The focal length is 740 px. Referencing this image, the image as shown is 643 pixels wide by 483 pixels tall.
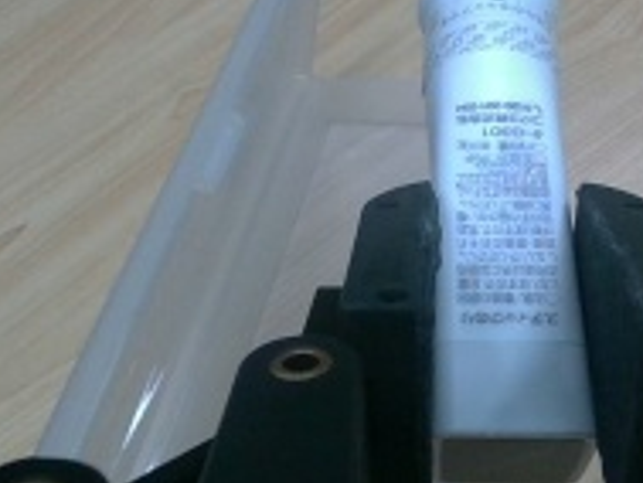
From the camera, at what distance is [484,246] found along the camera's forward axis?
3.81 inches

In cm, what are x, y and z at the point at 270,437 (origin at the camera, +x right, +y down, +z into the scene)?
(-0.4, 1.7, 6.5)

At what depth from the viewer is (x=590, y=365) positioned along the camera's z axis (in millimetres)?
88

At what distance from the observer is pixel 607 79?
0.781 feet

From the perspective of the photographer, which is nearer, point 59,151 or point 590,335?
point 590,335

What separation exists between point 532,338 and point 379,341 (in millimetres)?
24

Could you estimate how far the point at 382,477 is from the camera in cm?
8.2

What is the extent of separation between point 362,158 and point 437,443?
0.548 feet

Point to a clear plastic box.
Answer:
(229, 178)

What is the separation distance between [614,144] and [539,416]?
0.161m

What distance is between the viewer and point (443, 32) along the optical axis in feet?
0.410

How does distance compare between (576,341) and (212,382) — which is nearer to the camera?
(576,341)

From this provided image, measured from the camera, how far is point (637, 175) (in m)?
0.215

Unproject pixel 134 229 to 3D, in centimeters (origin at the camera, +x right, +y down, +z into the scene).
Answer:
(-6.1, -0.4, 25.9)

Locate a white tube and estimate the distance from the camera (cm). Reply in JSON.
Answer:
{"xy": [498, 178], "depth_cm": 10.3}

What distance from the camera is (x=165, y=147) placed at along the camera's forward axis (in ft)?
0.906

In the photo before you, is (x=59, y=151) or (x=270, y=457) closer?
(x=270, y=457)

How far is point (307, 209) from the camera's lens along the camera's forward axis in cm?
24.2

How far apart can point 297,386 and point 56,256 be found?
0.208 meters
